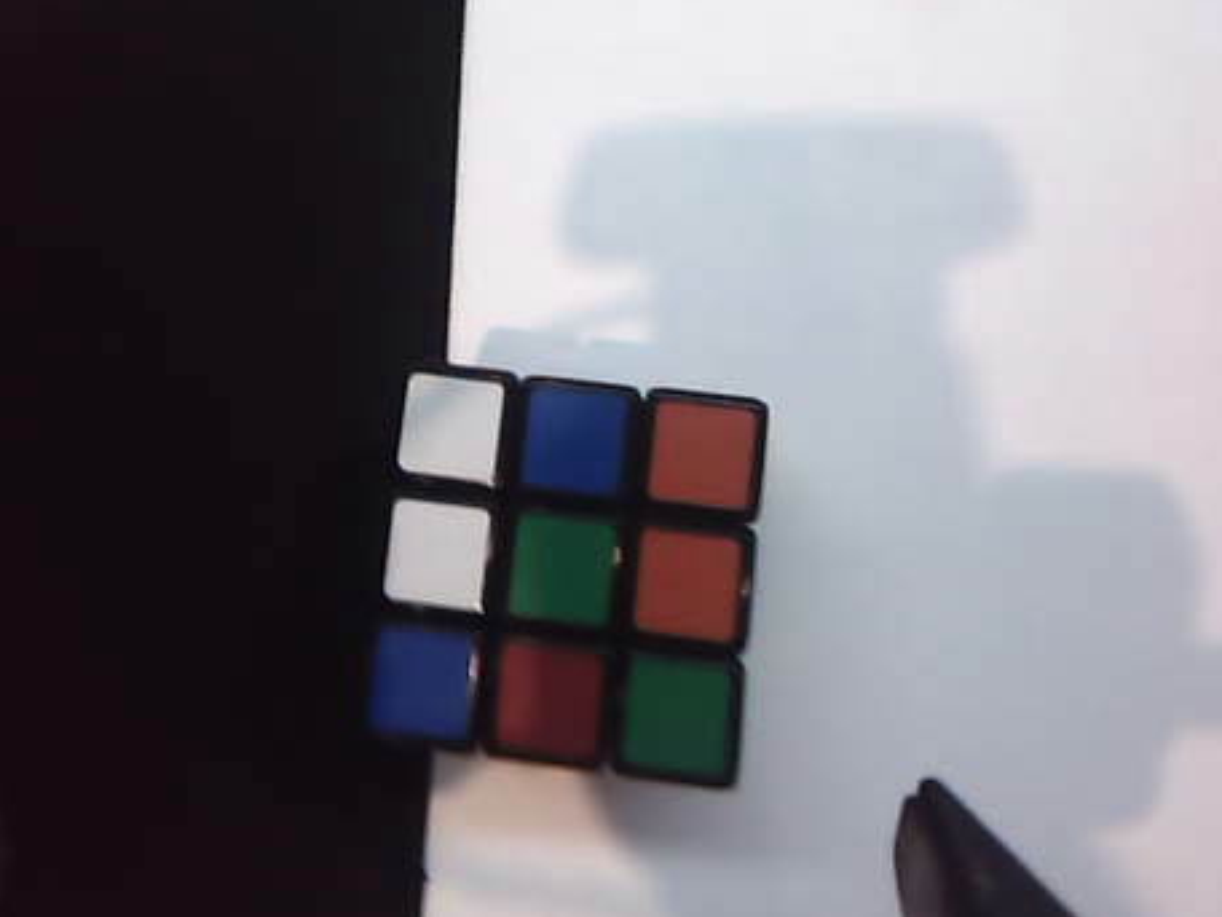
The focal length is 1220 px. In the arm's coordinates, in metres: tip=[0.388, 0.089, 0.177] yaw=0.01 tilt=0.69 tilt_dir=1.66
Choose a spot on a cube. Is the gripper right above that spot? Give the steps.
Cube: pixel (569, 572)
Spot straight below the gripper: (553, 682)
Offset right in the picture ≈ 0.002 m
Offset up in the picture ≈ 0.016 m
Picture right, in the arm's axes = (cos(yaw), sin(yaw)) = (cos(0.01), sin(0.01)) = (1.000, 0.010)
Picture up, in the arm's axes = (-sin(yaw), cos(yaw)) = (-0.010, 1.000)
Move = offset right × picture right + offset up × picture up = 0.002 × (1.000, 0.010) + 0.016 × (-0.010, 1.000) = (0.002, 0.016) m
Target = tip + move = (0.388, 0.089) + (0.002, 0.016) = (0.390, 0.105) m
Length of the move = √(0.002² + 0.016²) = 0.016 m
Lined up (within 0.02 m)? 0.016 < 0.02, so yes
